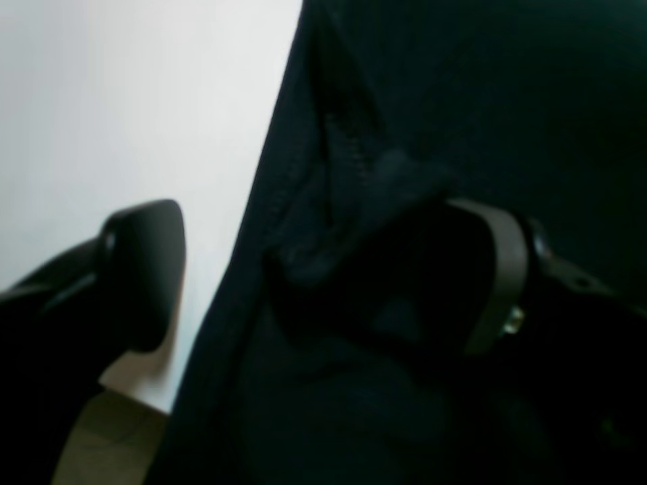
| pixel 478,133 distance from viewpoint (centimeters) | 12 |
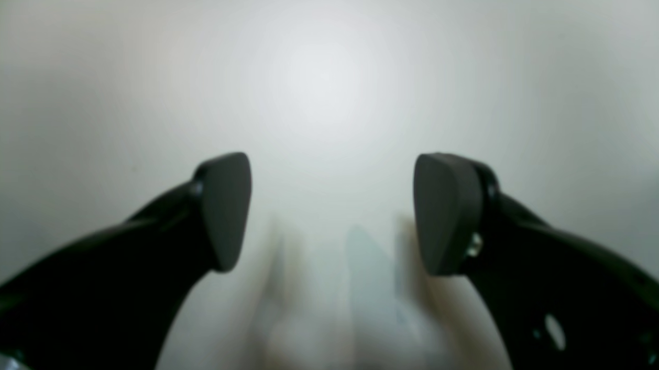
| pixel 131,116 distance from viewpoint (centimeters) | 22 |
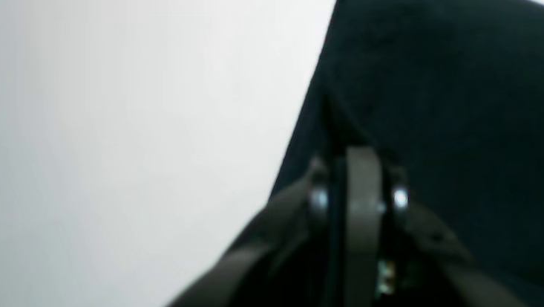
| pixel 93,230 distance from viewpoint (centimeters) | 16 |
